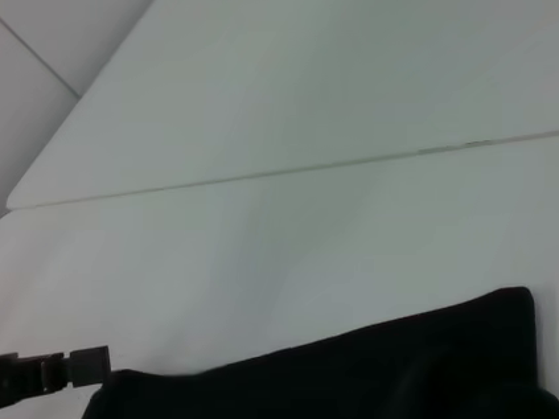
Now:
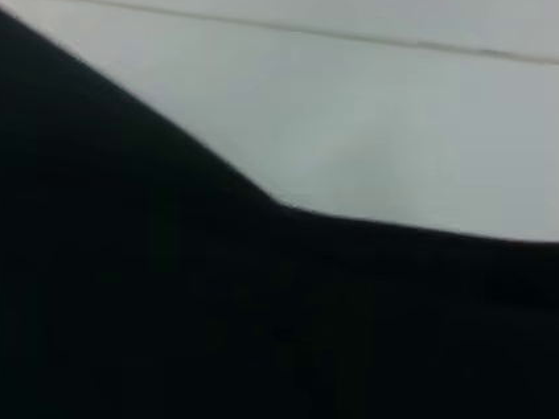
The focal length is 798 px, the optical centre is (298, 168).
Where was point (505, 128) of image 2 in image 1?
[488, 204]
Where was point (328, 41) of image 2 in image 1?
[351, 169]
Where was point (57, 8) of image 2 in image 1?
[155, 200]
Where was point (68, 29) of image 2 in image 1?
[166, 216]
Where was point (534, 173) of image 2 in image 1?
[513, 235]
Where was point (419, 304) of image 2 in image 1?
[443, 365]
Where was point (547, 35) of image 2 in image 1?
[507, 115]
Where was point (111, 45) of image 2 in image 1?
[199, 220]
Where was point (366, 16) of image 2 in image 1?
[375, 139]
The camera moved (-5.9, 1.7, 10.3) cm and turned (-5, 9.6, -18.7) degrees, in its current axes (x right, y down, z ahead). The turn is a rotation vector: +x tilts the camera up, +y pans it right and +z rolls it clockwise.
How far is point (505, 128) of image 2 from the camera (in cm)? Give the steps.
Same point in image 1: (488, 204)
Lens distortion: small
Without the rotation = (488, 204) rotated by (5, -9.6, 18.7) degrees = (343, 171)
Parallax in x = 343 - 505 = -162 px
Pixels from centre = 343 - 298 = 45 px
Depth = (focal length × move right - pixels from centre × move ahead) / parallax = (798 × (-5.9) - 45 × 10.3) / (-162) = (-4708.2 - 463.5) / (-162) = -5171.7 / (-162) = 31.9 cm
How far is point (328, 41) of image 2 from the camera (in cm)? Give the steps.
Same point in image 1: (351, 169)
Lens distortion: small
Without the rotation = (351, 169) rotated by (5, -9.6, 18.7) degrees = (227, 95)
Parallax in x = 227 - 328 = -101 px
Pixels from centre = 227 - 298 = -71 px
Depth = (focal length × move right - pixels from centre × move ahead) / parallax = (798 × (-5.9) - (-71) × 10.3) / (-101) = (-4708.2 - (-731.3)) / (-101) = -3976.9 / (-101) = 39.4 cm
